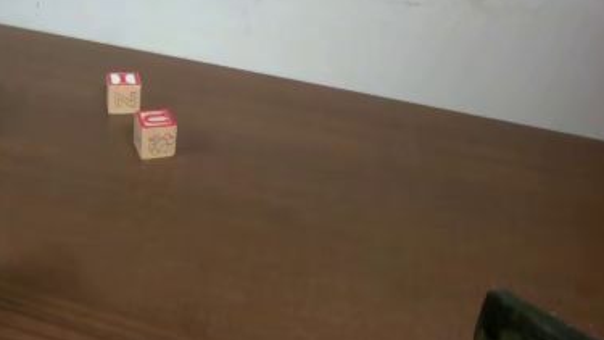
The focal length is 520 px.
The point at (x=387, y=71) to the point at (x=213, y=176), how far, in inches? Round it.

About 11 in.

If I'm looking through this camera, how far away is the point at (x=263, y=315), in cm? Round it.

About 32 cm.

